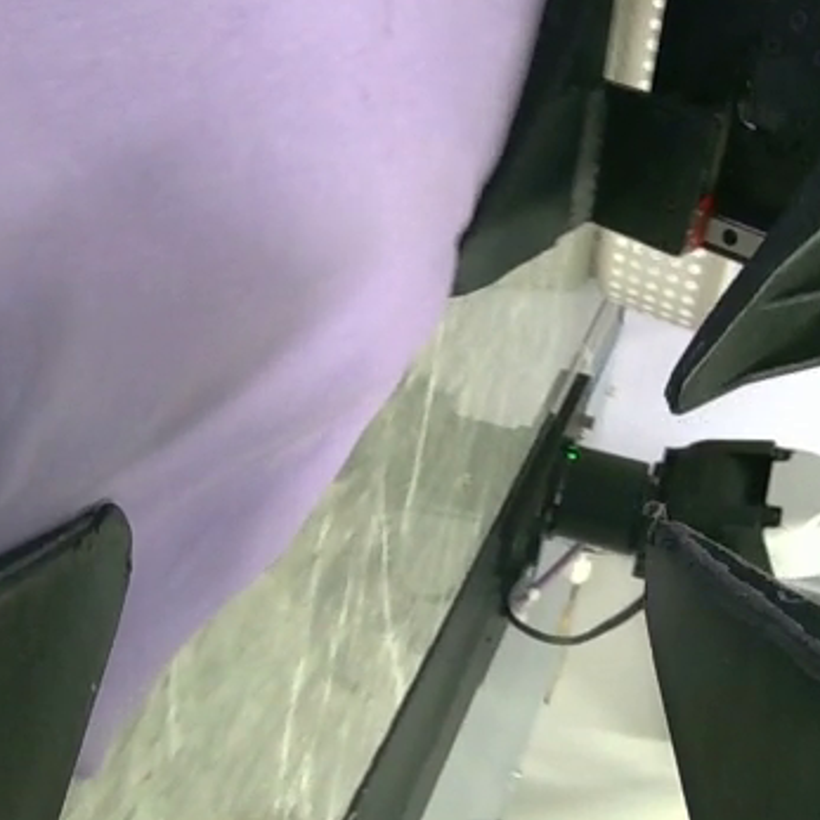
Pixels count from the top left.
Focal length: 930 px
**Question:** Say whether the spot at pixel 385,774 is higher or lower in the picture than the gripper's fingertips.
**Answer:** lower

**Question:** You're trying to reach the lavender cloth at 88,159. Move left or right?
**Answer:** left

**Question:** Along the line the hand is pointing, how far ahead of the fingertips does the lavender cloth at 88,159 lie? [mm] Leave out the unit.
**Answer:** 16

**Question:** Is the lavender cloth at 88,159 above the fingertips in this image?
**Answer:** yes

